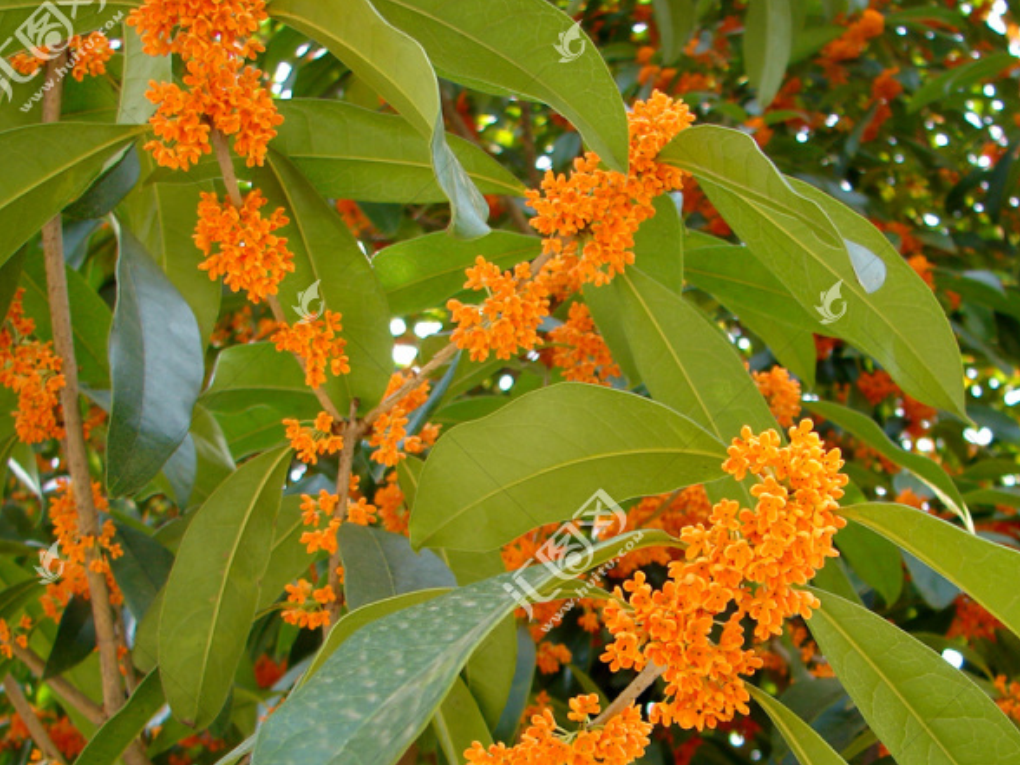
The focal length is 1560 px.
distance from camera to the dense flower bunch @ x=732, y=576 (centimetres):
28
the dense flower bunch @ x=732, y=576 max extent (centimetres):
6
